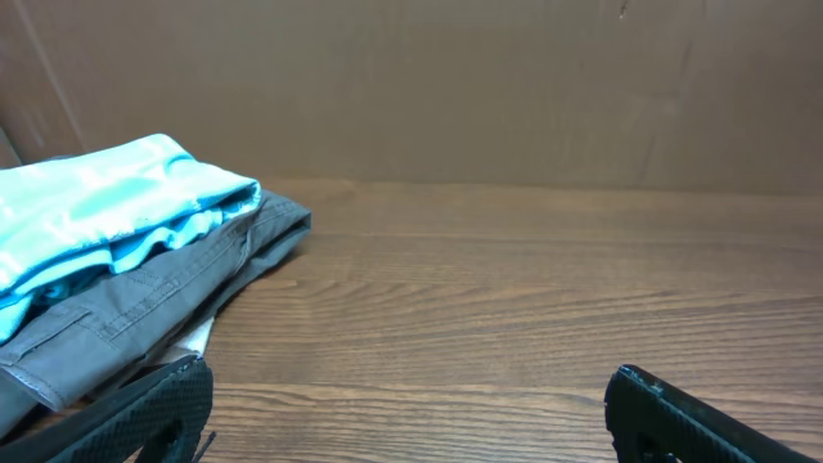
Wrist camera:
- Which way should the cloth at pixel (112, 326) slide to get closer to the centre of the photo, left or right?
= right
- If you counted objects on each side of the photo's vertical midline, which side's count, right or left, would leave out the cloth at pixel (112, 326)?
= right
